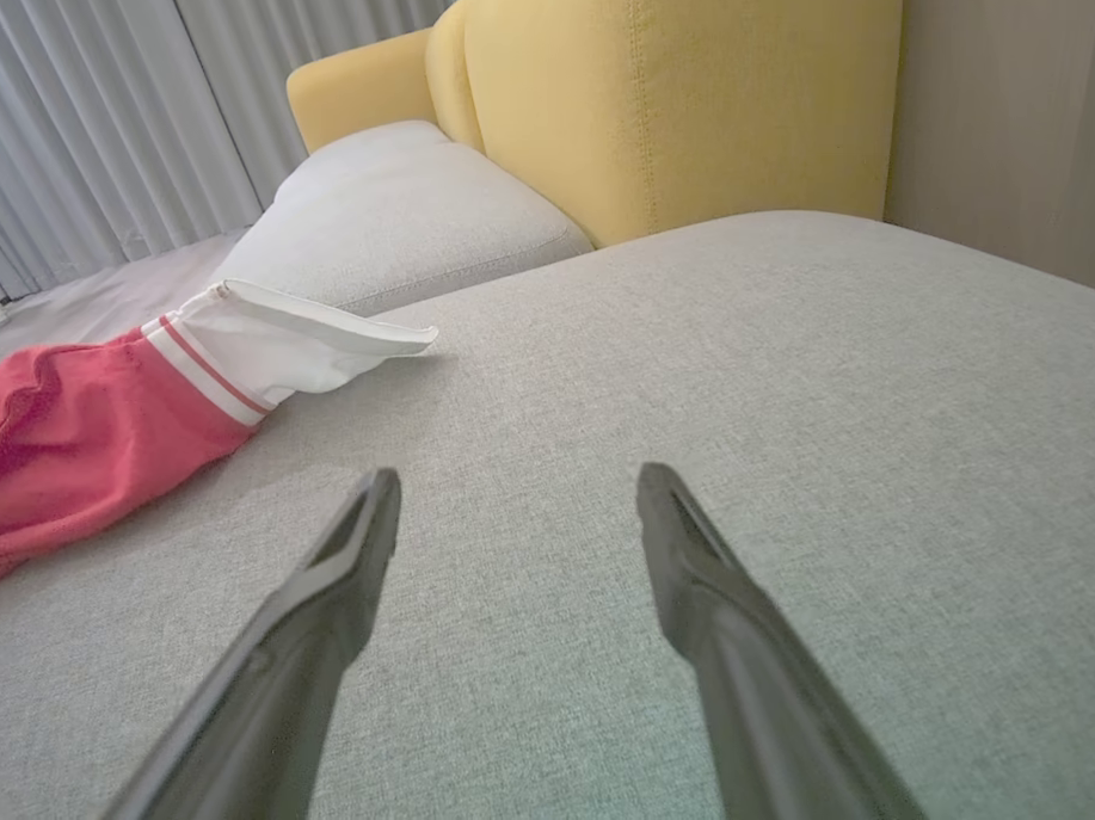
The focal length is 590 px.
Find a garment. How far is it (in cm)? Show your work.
Pixel: (20, 463)
Endpoints: (17, 353), (99, 531)
Size in pixels = sqrt((99 - 17)^2 + (531 - 353)^2) = 196 px
Actual size ≈ 9.4 cm
Depth = focal length * actual size / size in pixels = 590 * 9.4 / 196 = 28.3 cm
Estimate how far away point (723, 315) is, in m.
0.337
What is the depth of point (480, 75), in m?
1.336
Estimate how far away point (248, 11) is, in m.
3.087
